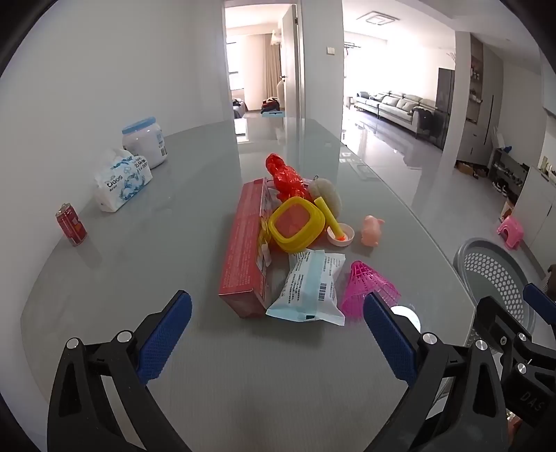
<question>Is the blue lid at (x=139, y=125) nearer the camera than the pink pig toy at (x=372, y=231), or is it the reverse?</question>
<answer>pink pig toy</answer>
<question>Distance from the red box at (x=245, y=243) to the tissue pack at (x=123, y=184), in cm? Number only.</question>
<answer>40.0</answer>
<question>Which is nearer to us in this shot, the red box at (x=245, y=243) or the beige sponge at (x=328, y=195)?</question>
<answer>red box</answer>
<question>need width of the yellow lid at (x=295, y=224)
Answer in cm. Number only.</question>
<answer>6.5</answer>
